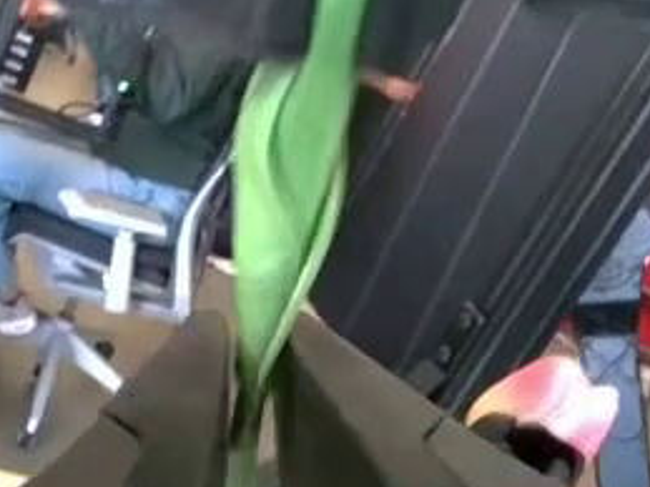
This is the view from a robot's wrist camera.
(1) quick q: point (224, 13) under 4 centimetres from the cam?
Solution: No
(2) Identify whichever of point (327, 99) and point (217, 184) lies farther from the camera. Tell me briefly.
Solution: Point (217, 184).
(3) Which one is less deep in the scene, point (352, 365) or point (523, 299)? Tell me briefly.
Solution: It's point (352, 365).
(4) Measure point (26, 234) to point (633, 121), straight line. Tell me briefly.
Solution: approx 162.9 centimetres
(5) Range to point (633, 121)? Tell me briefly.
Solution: About 39.7 centimetres from the camera.
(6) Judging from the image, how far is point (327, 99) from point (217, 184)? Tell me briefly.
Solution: About 175.8 centimetres.
